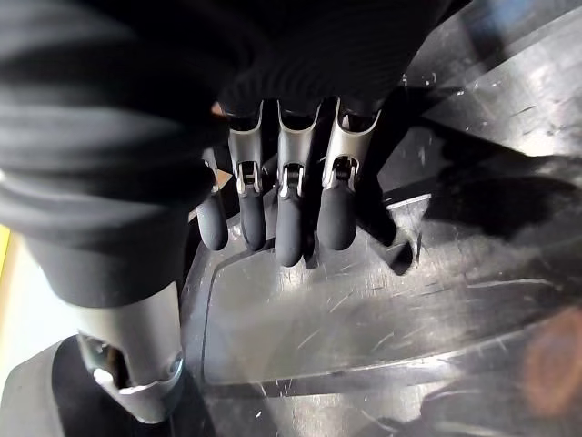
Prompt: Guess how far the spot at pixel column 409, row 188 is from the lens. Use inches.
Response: 4 inches.

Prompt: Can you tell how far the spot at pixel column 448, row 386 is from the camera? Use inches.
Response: 3 inches.

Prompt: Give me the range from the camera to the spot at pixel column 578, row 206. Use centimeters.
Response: 8 centimeters.

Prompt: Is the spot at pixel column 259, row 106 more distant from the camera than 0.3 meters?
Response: No.

